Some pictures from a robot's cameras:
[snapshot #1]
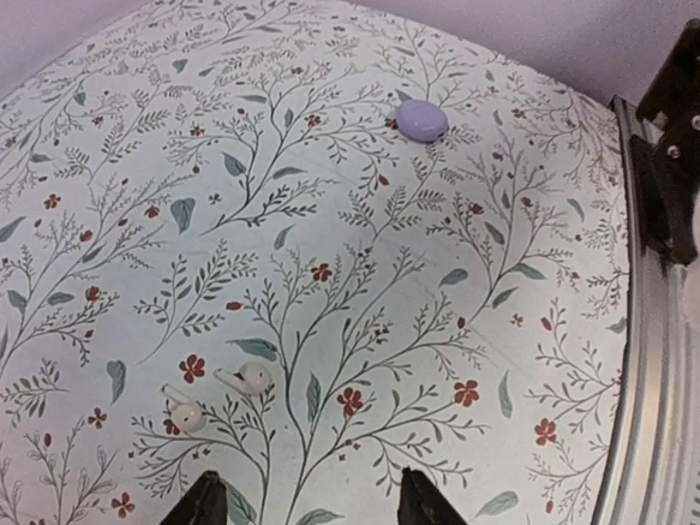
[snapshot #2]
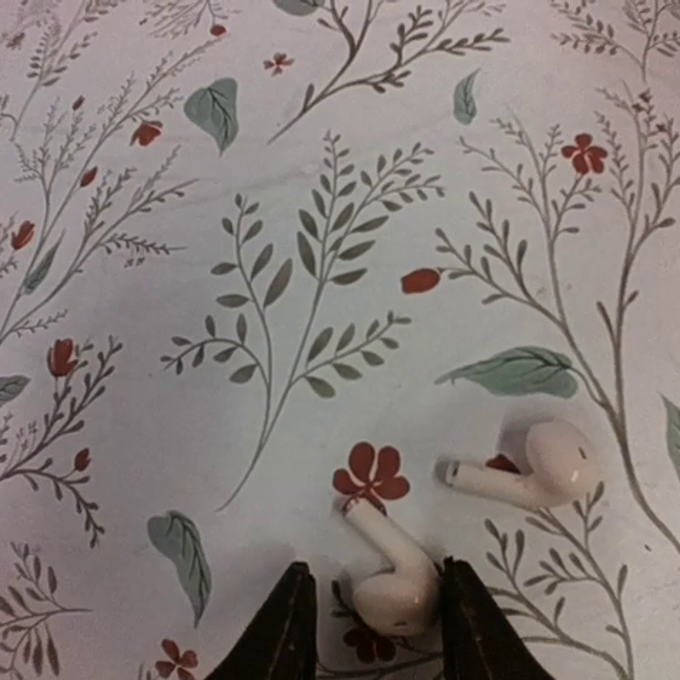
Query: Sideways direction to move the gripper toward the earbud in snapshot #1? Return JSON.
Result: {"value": "left"}
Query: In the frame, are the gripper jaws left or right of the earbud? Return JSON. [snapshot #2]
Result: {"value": "left"}
